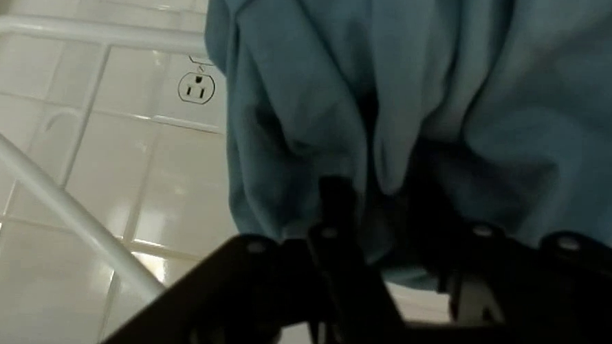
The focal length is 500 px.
The straight-line distance between pixel (514, 22) and the cloth at (312, 49) is 5.3 cm.
Of pixel (35, 12) and the cloth at (312, 49), the lower depth value goes to the cloth at (312, 49).
As the crow flies, pixel (150, 9) to pixel (368, 70) is 39.5 cm.
In the comparison between pixel (368, 70) and pixel (150, 9), the closer to the camera is pixel (368, 70).
Pixel (80, 228) is more remote from the camera than pixel (514, 22) by 30.6 cm.
In the real scene, pixel (80, 228) and pixel (177, 106) are separated by 13.7 cm, point to point.
